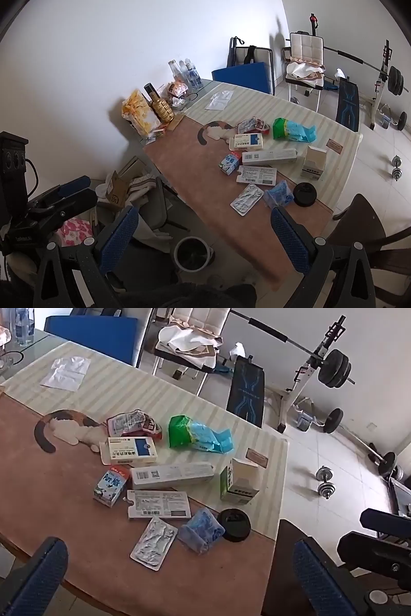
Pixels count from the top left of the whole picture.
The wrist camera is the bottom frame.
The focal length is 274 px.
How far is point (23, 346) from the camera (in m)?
0.832
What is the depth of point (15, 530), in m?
0.469
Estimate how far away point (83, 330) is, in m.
1.127
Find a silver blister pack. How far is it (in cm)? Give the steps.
Position in the image: (154, 542)
Endpoints: (141, 536), (168, 551)
Span in pixels = √((168 − 141)² + (551 − 536)²) = 31 px
Actual span ≈ 6.4 cm
Depth = focal length × actual span / span in pixels = 274 × 6.4 / 31 = 56.6 cm
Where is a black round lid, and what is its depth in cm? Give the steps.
Position in the image: (234, 524)
Endpoints: (229, 508), (241, 541)
Span in pixels = √((241 − 229)² + (541 − 508)²) = 35 px
Actual span ≈ 8.4 cm
Depth = focal length × actual span / span in pixels = 274 × 8.4 / 35 = 65.8 cm
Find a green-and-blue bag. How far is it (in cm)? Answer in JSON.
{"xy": [198, 433], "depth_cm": 73.8}
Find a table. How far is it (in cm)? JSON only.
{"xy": [34, 494], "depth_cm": 53.2}
